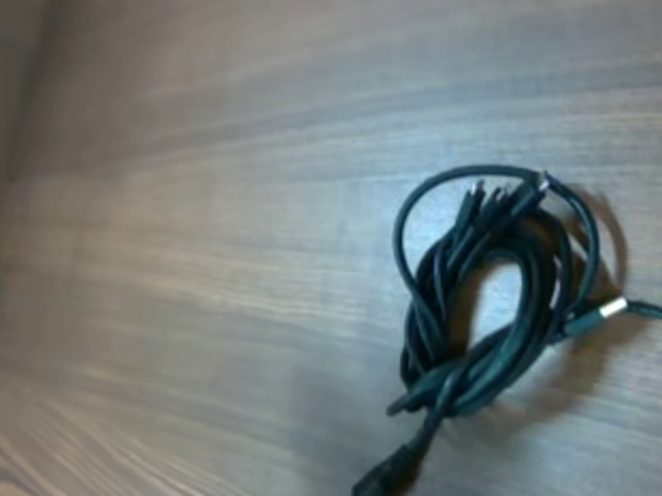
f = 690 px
Tell me how far it is between the spot at (x=122, y=177) and the spot at (x=15, y=220). Answer in millimetres. Number only. 230
Which one is closer to the lens, the spot at (x=15, y=220) or the spot at (x=122, y=177), in this image? spot at (x=122, y=177)
For this image, determine the depth of the spot at (x=386, y=258). Answer in millimetres. Number only. 431
Tell me the distance between the camera and the spot at (x=199, y=141). Answer in millimetres. Number only. 618
From where this photo was taken, how far away is the spot at (x=265, y=460) in millimetres? Number only. 460
The spot at (x=175, y=15) — depth in millimetres? Number only. 705
